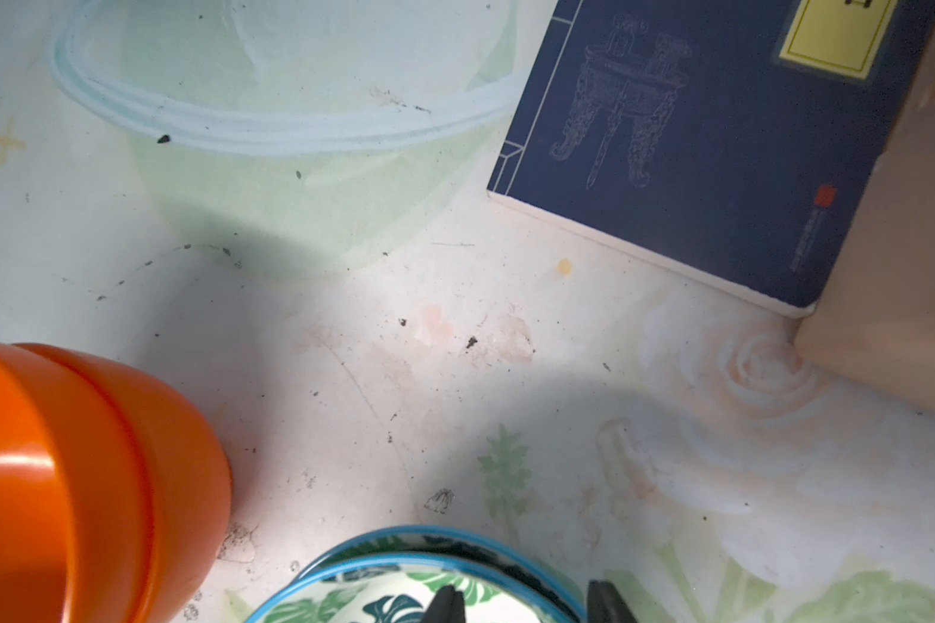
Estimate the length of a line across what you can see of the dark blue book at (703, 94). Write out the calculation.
Physical size ≈ 13.2 cm
Edges: (546, 34), (875, 161)
Apparent size = √((875 − 546)² + (161 − 34)²) = 353 px
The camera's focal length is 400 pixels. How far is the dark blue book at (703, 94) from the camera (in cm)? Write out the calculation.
Depth = focal length × physical size / apparent size = 400 × 13.2 / 353 = 15.0 cm
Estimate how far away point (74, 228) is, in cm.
20.1
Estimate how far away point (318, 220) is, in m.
0.183
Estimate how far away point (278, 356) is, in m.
0.184
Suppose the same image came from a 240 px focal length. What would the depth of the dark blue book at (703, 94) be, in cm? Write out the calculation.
Depth = focal length × physical size / apparent size = 240 × 13.2 / 353 = 9.0 cm
